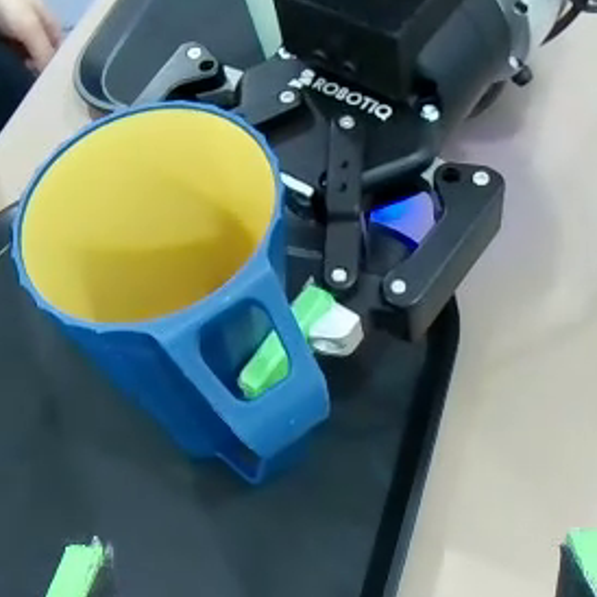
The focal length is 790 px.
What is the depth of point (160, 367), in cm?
20.7
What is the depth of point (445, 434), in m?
0.32
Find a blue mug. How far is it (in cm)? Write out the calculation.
Location: (149, 245)
Endpoints: (72, 139), (327, 408)
Apparent size = √((327 - 72)² + (408 - 139)²) = 371 px
True size ≈ 12.1 cm
Distance = focal length × true size / apparent size = 790 × 12.1 / 371 = 25.8 cm
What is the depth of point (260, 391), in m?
0.24
